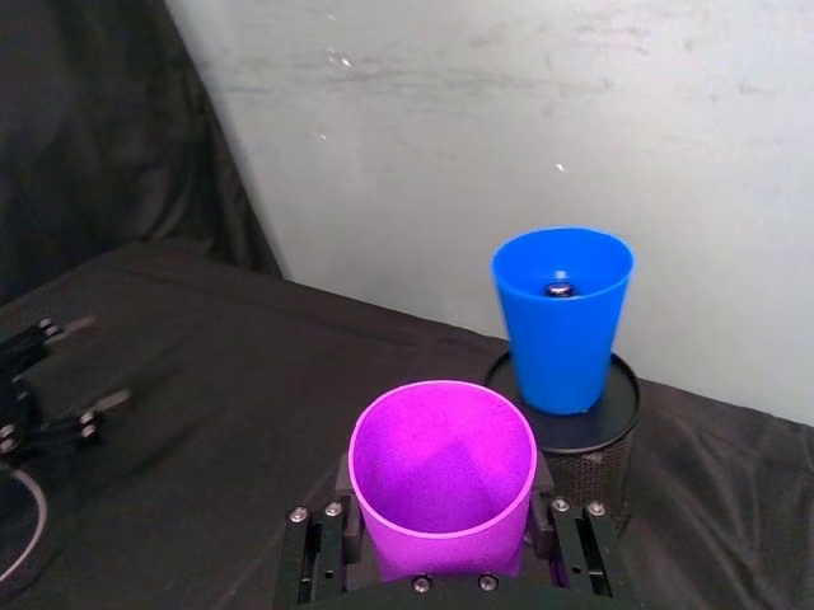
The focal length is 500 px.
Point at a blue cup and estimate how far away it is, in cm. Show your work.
Location: (561, 278)
Edge pixels: (529, 401), (571, 227)
Size in pixels = sqrt((571 - 529)**2 + (401 - 227)**2) = 179 px
Real size ~ 9.6 cm
Distance from the camera = focal length * real size / size in pixels = 500 * 9.6 / 179 = 26.8 cm
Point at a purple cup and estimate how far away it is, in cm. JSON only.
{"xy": [441, 458], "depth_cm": 15.7}
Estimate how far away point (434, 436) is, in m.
0.15
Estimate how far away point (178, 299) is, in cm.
62.1
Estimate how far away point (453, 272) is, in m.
0.86
